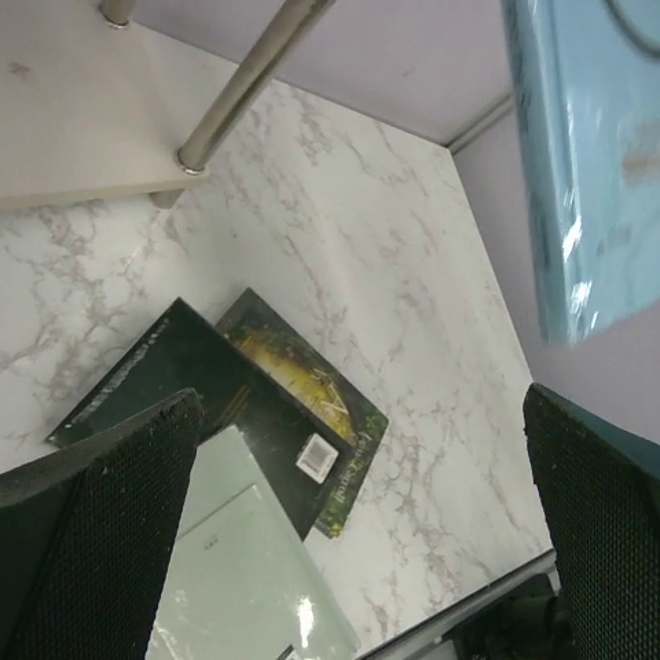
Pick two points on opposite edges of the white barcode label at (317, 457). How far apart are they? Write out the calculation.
True size ≈ 3.3 cm
Opposite edges: (308, 473), (327, 443)
Size in the image = √((327 − 308)² + (473 − 443)²) = 36 px
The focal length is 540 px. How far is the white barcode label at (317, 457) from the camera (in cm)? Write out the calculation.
Distance from the camera = focal length × true size / size in the image = 540 × 3.3 / 36 = 49.5 cm
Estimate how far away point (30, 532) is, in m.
0.08
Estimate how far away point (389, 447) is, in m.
0.62
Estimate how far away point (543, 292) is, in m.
0.16
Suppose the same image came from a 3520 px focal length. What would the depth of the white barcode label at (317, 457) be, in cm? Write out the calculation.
Distance from the camera = focal length × true size / size in the image = 3520 × 3.3 / 36 = 322.7 cm
